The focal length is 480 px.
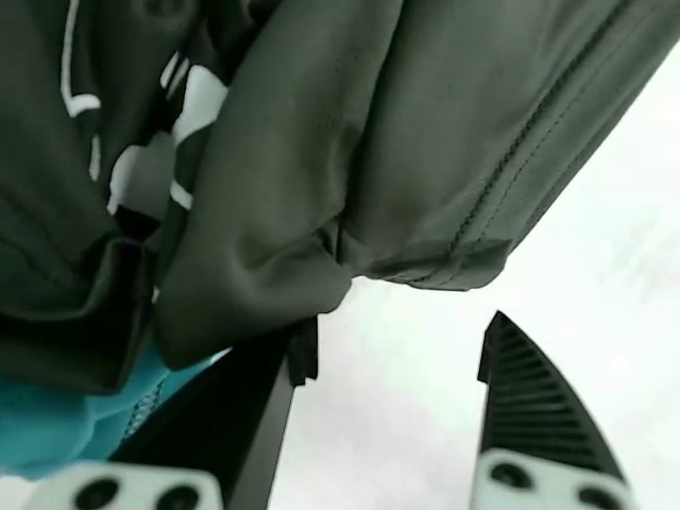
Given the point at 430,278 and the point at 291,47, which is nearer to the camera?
the point at 291,47

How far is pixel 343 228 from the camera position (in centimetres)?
12.9

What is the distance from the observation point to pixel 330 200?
0.113 meters

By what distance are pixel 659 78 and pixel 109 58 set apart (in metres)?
0.140

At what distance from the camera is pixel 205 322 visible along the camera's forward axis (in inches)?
4.16

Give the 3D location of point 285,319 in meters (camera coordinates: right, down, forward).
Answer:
(-0.013, 0.016, 0.115)

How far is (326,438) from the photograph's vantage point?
19.0cm

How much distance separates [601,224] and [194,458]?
137 mm

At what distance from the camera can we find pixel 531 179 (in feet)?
0.462

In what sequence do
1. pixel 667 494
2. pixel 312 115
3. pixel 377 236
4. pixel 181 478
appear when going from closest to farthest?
1. pixel 181 478
2. pixel 312 115
3. pixel 377 236
4. pixel 667 494

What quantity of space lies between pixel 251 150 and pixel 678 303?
158 mm

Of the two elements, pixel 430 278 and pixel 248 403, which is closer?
pixel 248 403

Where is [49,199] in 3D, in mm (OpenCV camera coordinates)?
(-55, -10, 91)

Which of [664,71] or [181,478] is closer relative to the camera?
[181,478]

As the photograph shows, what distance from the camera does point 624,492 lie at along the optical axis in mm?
71

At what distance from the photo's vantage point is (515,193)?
5.59 inches

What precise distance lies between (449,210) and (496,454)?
7.4cm

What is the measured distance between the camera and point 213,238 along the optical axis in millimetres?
97

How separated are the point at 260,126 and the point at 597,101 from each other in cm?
9.7

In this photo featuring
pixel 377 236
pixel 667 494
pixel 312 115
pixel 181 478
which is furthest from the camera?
pixel 667 494

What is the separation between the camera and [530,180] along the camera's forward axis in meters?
0.141

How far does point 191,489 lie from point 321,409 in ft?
0.377

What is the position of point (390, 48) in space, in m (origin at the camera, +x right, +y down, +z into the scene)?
(0.010, -0.042, 0.098)
